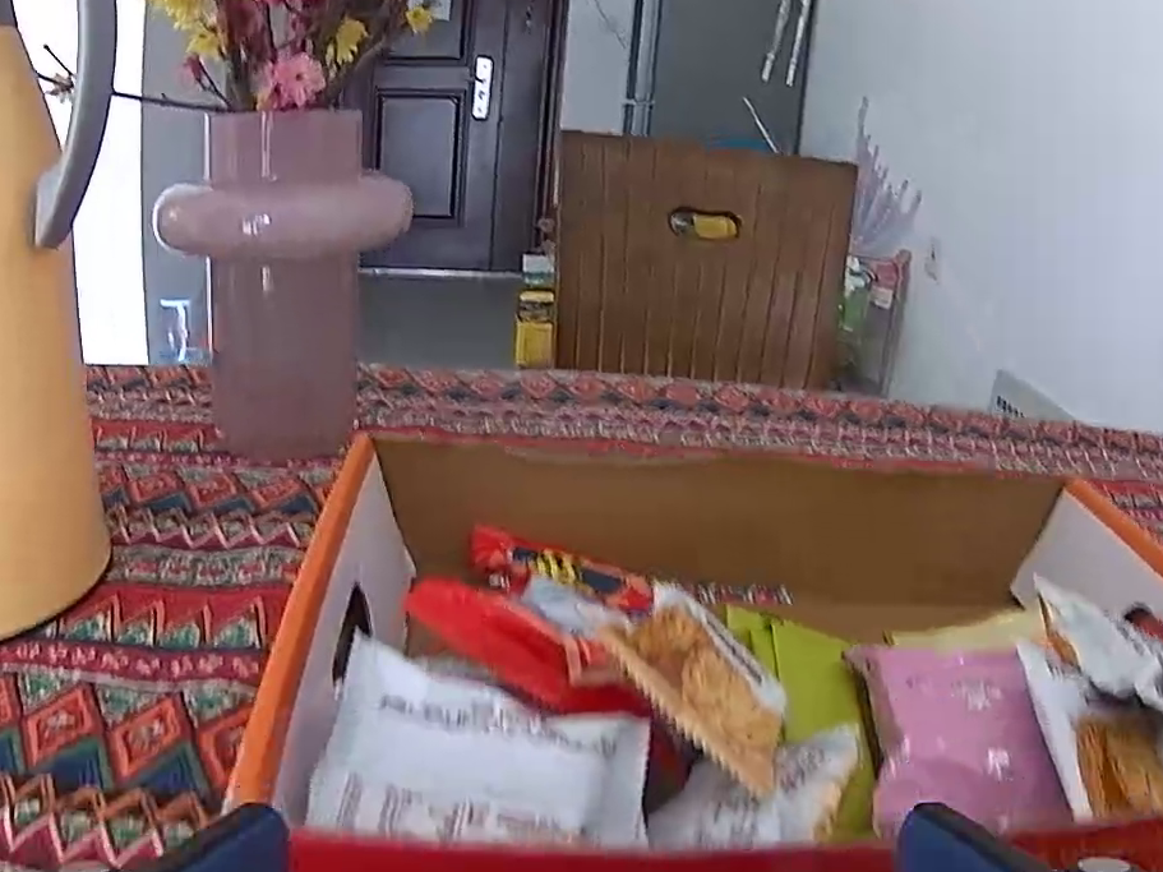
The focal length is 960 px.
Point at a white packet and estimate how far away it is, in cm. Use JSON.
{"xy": [427, 760], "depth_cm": 22.1}
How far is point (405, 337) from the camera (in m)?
3.52
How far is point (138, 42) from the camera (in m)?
2.18
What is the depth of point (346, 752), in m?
0.22
